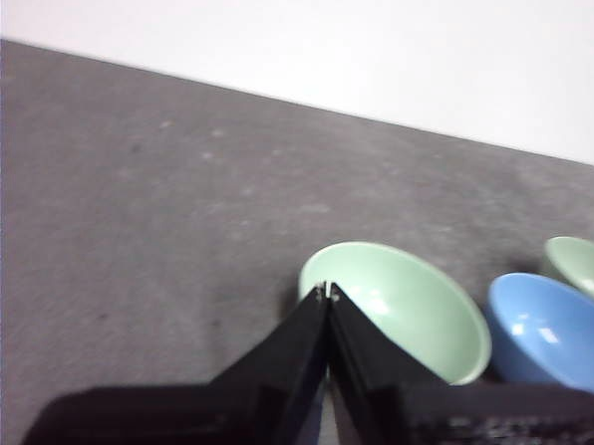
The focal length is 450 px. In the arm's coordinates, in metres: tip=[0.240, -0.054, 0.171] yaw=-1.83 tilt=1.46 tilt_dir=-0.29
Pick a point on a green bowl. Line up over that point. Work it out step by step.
Green bowl: pixel (422, 310)
Where the gripper would land: below the image
Gap right in the image ≈ 0.122 m
Gap up in the image ≈ 0.184 m
Image right, in the arm's axes = (cos(yaw), sin(yaw)) = (cos(-1.83), sin(-1.83)) = (-0.256, -0.967)
Image up, in the arm's axes = (-sin(yaw), cos(yaw)) = (0.967, -0.256)
Move = gap right × image right + gap up × image up = 0.122 × (-0.256, -0.967) + 0.184 × (0.967, -0.256) = (0.147, -0.165) m
Target = tip + move = (0.240, -0.054) + (0.147, -0.165) = (0.387, -0.219) m
Length of the move = √(0.147² + (-0.165)²) = 0.221 m
Lined up before moving (within 0.02 m)? 0.221 ≥ 0.02, so no
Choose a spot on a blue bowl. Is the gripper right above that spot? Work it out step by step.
Blue bowl: pixel (552, 334)
Where the gripper would land: below the image
Gap right in the image ≈ 0.262 m
Gap up in the image ≈ 0.214 m
Image right, in the arm's axes = (cos(yaw), sin(yaw)) = (cos(-1.83), sin(-1.83)) = (-0.256, -0.967)
Image up, in the arm's axes = (-sin(yaw), cos(yaw)) = (0.967, -0.256)
Move = gap right × image right + gap up × image up = 0.262 × (-0.256, -0.967) + 0.214 × (0.967, -0.256) = (0.140, -0.308) m
Target = tip + move = (0.240, -0.054) + (0.140, -0.308) = (0.380, -0.362) m
Length of the move = √(0.140² + (-0.308)²) = 0.338 m
Lined up (within 0.02 m)? 0.338 ≥ 0.02, so no
